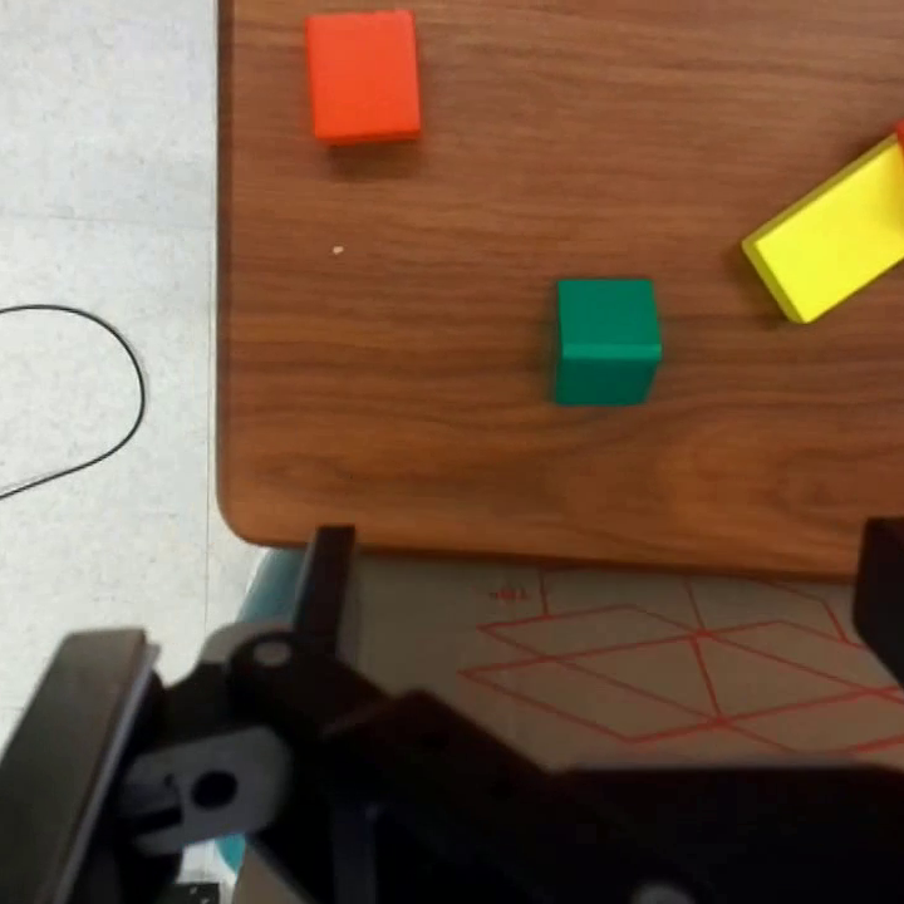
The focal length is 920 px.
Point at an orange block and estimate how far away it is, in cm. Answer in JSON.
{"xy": [358, 42], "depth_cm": 23.7}
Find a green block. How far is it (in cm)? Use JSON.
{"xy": [609, 334], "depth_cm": 26.6}
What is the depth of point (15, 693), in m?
1.12
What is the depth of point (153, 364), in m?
1.03
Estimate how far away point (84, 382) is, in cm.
103.0
